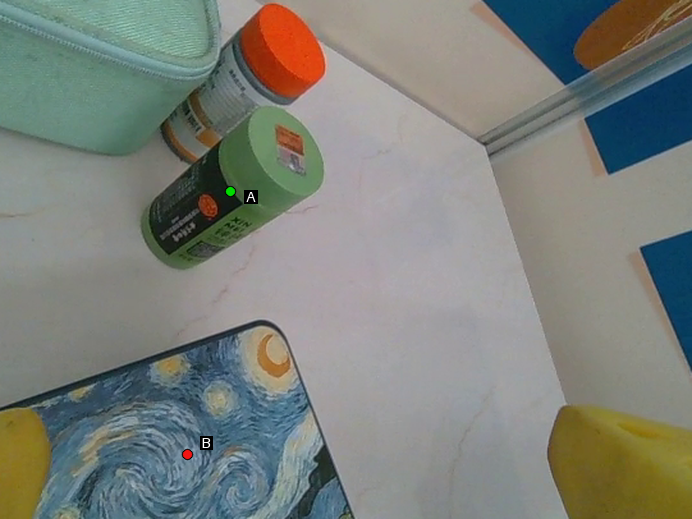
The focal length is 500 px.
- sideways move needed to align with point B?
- 4.0 centimetres left, more or less.
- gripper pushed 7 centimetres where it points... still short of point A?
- Yes.
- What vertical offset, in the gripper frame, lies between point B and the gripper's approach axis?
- Offset is 8.0 centimetres down.
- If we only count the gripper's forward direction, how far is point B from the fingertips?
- 6.3 centimetres in the pointing direction.
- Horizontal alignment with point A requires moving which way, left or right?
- Going by the photo, left.
